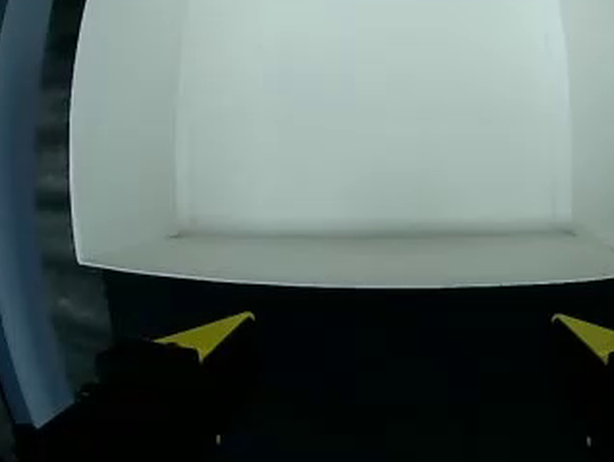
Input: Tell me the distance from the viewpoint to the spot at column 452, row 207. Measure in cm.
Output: Its depth is about 32.8 cm.
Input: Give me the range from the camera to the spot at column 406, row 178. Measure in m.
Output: Roughly 0.333 m.
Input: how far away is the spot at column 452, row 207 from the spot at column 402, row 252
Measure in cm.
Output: 7.7 cm or so.
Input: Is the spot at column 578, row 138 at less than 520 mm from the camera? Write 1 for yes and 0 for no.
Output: 1
